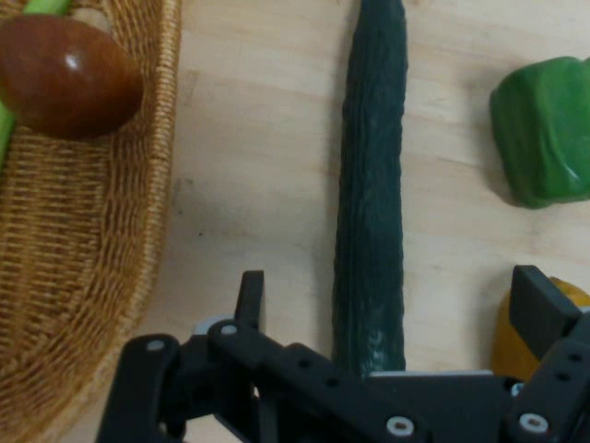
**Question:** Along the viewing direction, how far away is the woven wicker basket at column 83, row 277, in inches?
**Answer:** Approximately 12.3in

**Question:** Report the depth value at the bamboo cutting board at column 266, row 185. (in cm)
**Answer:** Approximately 33.8cm

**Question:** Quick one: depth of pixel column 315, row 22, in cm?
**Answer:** Approximately 35.6cm

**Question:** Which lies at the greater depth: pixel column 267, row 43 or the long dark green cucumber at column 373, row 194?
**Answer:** Pixel column 267, row 43

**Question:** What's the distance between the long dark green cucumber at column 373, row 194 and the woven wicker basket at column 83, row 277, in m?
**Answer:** Approximately 0.168m

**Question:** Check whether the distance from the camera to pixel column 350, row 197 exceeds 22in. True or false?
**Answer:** False

